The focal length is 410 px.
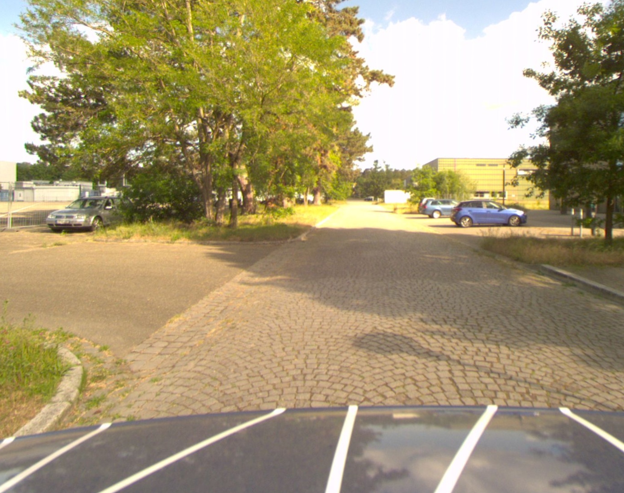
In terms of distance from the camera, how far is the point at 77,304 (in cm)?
694

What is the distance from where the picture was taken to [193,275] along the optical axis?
29.8ft

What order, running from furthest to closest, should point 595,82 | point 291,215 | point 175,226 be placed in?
1. point 291,215
2. point 175,226
3. point 595,82

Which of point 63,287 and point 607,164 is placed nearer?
point 63,287

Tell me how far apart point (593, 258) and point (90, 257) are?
12.5 meters

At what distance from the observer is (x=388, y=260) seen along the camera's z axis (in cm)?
1056

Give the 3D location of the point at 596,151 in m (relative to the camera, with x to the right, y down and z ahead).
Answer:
(6.66, -2.19, 8.74)

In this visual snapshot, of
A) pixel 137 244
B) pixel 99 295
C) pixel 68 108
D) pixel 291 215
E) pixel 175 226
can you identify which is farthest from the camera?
pixel 291 215

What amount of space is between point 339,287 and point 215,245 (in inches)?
289

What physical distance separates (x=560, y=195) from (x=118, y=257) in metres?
11.9

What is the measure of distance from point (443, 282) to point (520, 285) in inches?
57.6

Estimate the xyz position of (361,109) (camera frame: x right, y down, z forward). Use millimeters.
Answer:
(1674, -4421, 12810)

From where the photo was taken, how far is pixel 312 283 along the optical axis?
8.08m

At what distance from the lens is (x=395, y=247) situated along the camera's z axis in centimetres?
1344

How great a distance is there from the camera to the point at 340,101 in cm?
1150

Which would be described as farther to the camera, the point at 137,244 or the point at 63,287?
the point at 137,244

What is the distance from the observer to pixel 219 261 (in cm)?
1104

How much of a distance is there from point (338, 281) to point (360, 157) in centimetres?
4738

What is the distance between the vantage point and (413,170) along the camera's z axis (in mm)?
42287

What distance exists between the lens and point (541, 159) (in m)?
10.1

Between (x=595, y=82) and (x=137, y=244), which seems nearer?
(x=595, y=82)

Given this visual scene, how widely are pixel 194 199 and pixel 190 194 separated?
104 cm

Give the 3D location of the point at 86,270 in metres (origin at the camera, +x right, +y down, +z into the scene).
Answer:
(-4.82, 0.46, 9.66)
